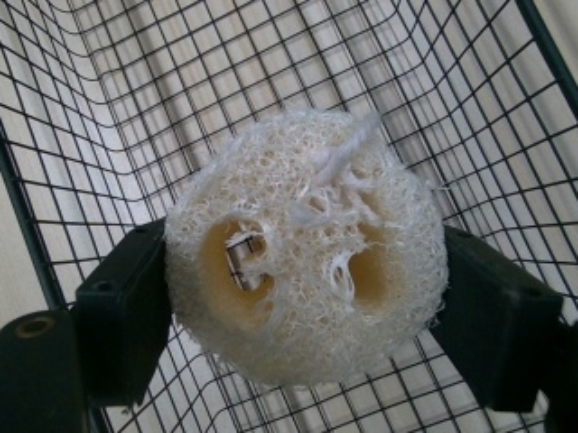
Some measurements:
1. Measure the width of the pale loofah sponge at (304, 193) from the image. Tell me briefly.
Close to 5.5 cm.
